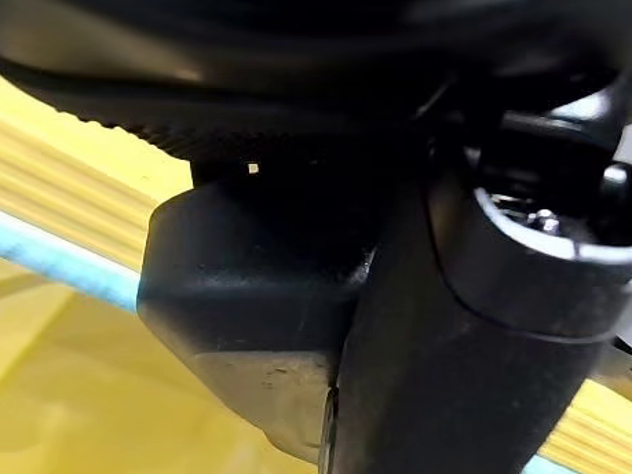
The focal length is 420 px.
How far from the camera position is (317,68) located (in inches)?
2.11

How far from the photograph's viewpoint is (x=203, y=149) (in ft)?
0.239

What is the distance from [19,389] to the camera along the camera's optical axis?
45.0 cm

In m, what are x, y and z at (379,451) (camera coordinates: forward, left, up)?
(0.077, -0.012, -0.041)

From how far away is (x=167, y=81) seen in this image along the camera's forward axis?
2.28 inches

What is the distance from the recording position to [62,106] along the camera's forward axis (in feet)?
0.204

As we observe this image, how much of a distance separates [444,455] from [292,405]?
1.41 inches

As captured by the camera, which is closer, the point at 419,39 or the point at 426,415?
the point at 419,39

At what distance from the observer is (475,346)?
63 millimetres

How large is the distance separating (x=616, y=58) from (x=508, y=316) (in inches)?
1.46

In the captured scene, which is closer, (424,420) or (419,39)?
(419,39)

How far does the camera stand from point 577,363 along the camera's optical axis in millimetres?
62

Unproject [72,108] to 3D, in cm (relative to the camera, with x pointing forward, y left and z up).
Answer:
(6.2, 3.6, 1.9)

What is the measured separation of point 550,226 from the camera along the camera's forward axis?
57mm

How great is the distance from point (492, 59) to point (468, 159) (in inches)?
0.51

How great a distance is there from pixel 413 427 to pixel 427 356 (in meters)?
0.016

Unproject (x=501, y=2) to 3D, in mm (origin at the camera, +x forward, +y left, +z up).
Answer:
(48, -21, 27)

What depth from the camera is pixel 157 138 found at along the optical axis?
0.069 meters

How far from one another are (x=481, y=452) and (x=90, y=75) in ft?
0.282
